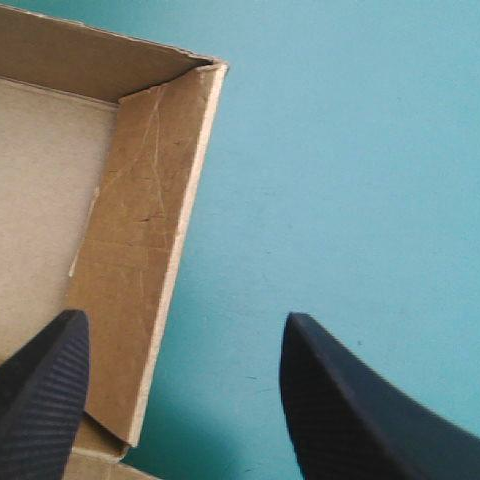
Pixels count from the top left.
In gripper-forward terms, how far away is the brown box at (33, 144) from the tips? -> 8.4 inches
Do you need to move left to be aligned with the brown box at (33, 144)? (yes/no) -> yes
